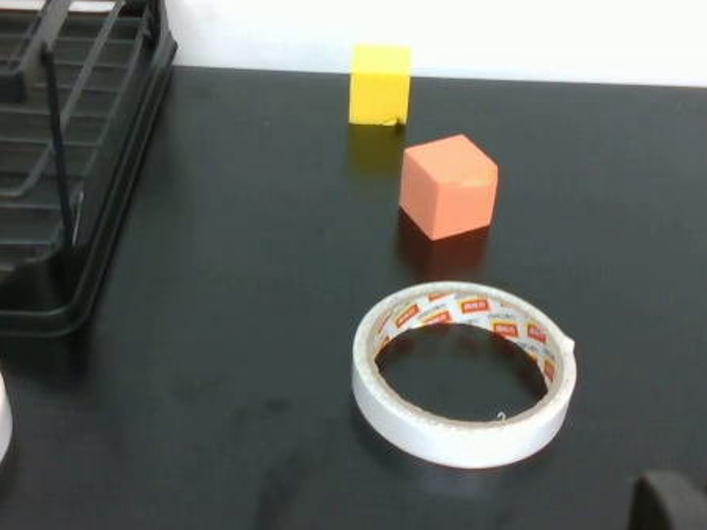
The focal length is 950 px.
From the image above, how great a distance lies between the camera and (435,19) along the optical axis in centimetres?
63.8

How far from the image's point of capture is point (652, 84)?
0.664m

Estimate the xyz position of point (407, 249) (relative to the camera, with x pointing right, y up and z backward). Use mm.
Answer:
(28, 8, -492)

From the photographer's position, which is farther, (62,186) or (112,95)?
(112,95)

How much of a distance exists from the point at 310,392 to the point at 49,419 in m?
0.109

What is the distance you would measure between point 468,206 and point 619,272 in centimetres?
8.2

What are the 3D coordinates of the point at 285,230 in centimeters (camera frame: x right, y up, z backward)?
(-3.5, 1.8, -49.8)

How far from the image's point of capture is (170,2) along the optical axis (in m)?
0.632

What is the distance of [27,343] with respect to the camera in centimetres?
42.1

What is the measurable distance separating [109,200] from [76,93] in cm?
5.7

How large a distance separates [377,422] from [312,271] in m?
0.108

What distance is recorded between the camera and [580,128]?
0.596 meters

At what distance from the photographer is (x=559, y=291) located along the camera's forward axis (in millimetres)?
474

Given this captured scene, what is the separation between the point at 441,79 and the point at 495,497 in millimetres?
337

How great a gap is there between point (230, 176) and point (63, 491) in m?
0.223

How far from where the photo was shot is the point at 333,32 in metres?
0.642

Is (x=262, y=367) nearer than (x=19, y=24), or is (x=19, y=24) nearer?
(x=262, y=367)

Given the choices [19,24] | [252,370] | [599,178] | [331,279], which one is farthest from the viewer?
[19,24]

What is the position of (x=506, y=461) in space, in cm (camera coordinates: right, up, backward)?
(6.1, -7.9, -38.2)

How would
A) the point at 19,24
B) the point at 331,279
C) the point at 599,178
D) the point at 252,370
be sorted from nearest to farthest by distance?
1. the point at 252,370
2. the point at 331,279
3. the point at 599,178
4. the point at 19,24

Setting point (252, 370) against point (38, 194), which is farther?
point (38, 194)

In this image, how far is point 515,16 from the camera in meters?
0.636

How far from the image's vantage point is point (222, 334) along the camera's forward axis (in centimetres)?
43.5
